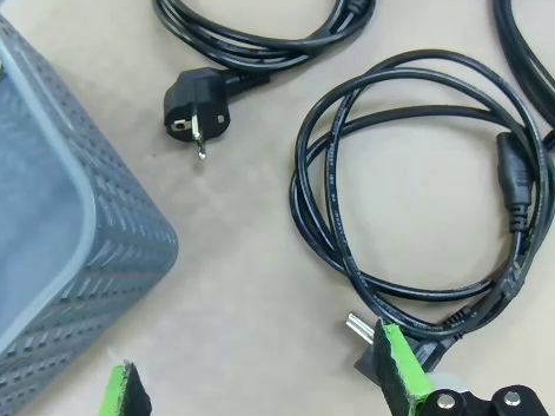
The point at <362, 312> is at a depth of 23.5 cm.
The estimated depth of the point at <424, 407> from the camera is 9.3 cm.
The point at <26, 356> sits 14.4 cm from the camera.
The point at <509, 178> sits 22.6 cm from the camera.
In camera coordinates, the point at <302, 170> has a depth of 23.6 cm.
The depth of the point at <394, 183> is 24.5 cm.
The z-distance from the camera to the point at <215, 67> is 26.2 cm.
